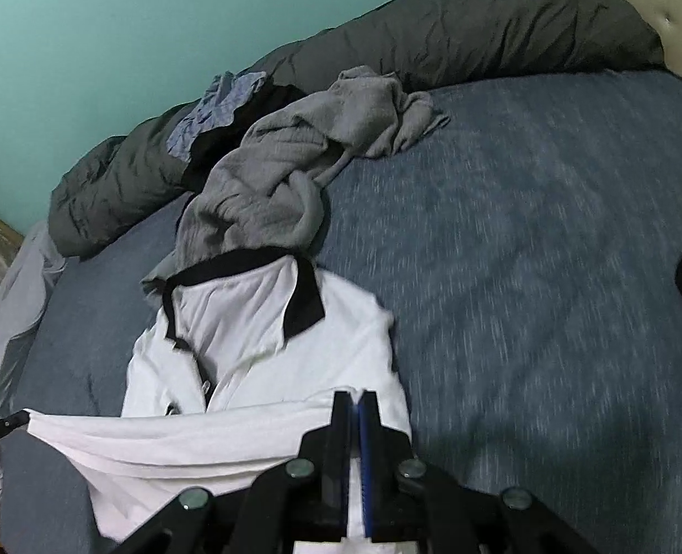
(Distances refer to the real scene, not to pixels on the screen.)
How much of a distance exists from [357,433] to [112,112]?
1299 mm

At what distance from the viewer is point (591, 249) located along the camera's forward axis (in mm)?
295

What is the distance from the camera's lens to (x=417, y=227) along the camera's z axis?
16.40 inches

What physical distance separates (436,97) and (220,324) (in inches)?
21.78

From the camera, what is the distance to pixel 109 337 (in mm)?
581

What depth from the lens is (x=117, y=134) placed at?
958mm

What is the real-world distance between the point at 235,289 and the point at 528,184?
40.6cm

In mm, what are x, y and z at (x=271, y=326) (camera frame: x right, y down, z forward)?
(-84, 59, 398)

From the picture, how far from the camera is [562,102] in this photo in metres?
0.440

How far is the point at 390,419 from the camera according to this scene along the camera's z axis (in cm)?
27.7

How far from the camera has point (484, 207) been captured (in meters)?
0.391

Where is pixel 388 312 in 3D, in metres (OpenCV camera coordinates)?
(0.049, 0.036, 0.344)

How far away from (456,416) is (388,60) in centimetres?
61.3

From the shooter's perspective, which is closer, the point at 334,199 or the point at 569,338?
the point at 569,338

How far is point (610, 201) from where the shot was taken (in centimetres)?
31.0

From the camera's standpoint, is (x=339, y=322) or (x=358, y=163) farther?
(x=358, y=163)

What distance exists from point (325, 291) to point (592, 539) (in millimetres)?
385

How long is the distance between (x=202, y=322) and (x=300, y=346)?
152mm

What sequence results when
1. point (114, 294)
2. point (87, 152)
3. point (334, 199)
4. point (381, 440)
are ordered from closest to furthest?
point (381, 440) < point (334, 199) < point (114, 294) < point (87, 152)

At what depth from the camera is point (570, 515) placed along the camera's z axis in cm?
17.1

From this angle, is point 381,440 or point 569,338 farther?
point 569,338

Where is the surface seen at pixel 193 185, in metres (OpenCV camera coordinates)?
(-0.324, -0.208, 0.680)

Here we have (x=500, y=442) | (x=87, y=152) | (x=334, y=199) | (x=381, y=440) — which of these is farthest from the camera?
(x=87, y=152)
